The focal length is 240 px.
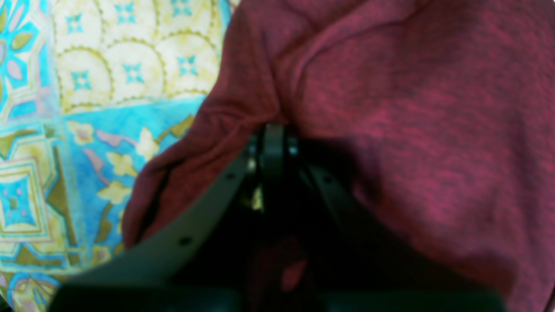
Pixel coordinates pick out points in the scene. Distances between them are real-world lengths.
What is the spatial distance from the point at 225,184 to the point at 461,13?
11.9 cm

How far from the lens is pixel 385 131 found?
0.105 m

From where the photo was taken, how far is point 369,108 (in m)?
0.107

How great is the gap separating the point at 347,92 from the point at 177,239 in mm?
92

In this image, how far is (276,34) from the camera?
0.382ft

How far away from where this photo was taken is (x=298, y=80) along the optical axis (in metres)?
0.113

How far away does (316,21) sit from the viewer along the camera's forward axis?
11.4cm

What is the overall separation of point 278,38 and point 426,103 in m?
0.075

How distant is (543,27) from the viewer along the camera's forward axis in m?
0.098

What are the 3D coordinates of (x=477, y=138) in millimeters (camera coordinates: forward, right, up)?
(106, 89, 8)

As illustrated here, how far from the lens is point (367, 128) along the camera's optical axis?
4.14 inches

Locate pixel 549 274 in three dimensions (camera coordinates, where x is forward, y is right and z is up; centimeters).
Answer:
(11.6, 13.5, -5.9)

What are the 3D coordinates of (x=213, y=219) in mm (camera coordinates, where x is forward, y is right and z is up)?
(64, -17, -17)

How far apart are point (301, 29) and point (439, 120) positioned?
7.6 cm

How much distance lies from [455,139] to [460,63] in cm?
3.3

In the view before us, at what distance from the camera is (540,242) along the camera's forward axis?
0.113m

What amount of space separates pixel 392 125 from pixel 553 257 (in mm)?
107

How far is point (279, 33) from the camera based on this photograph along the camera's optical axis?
0.116 metres

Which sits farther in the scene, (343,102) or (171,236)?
(343,102)
